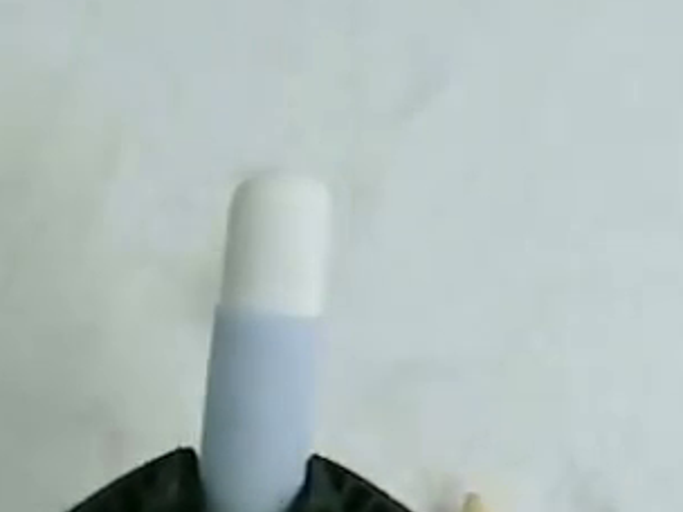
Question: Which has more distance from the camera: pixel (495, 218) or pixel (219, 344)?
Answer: pixel (495, 218)

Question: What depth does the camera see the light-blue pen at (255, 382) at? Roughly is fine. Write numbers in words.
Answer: one hundred twenty-eight millimetres

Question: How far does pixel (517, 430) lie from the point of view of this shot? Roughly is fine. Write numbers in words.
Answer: two hundred eighteen millimetres

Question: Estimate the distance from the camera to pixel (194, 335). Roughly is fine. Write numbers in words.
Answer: two hundred seven millimetres

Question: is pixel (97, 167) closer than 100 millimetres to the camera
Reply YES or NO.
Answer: NO

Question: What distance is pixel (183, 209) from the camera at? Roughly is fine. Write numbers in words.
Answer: two hundred nineteen millimetres

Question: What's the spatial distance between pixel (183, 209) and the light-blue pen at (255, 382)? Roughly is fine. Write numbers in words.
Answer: ninety-seven millimetres

